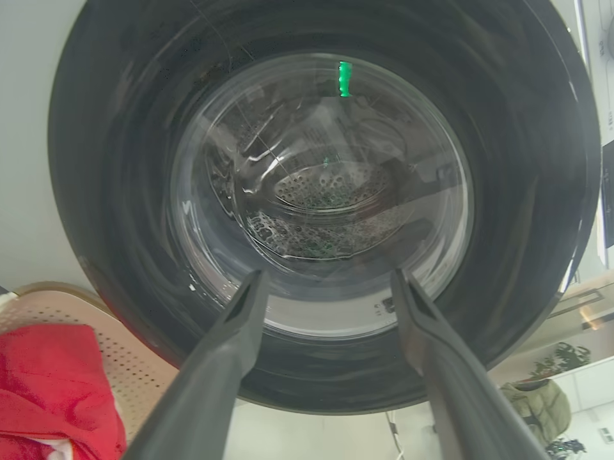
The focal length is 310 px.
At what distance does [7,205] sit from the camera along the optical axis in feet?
0.981

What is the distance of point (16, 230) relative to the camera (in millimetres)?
316

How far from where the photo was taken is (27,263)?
0.341 m

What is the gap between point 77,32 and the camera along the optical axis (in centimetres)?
18.8

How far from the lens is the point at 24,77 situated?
23.4cm

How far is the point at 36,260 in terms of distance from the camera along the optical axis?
33.9 centimetres

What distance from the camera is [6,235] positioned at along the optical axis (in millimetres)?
320

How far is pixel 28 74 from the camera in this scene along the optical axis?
0.765 feet

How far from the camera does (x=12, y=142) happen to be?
0.865 feet

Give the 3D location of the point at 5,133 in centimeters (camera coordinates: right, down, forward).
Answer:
(-25.3, -8.1, 25.9)
